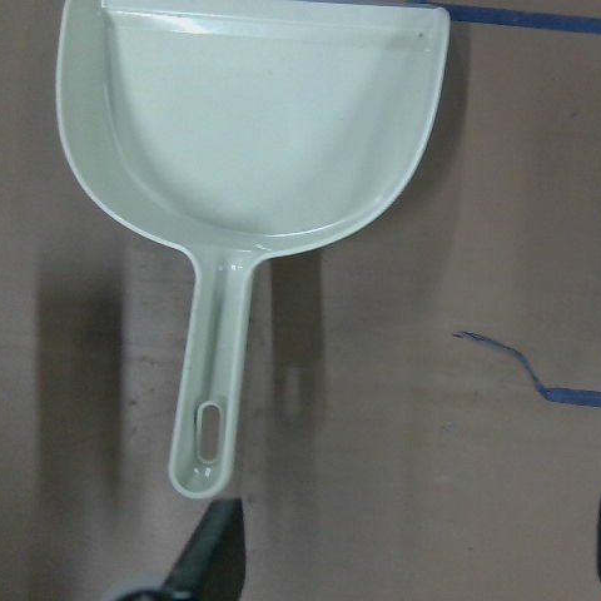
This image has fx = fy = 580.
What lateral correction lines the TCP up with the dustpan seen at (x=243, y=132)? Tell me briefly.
Something like 98 millimetres to the left.

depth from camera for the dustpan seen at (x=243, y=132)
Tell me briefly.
Depth: 378 millimetres.

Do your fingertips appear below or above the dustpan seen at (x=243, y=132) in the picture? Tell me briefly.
In the picture, the fingertips are below the dustpan seen at (x=243, y=132).

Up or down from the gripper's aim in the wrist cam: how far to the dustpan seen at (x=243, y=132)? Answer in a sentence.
Moving 142 millimetres up aligns it.

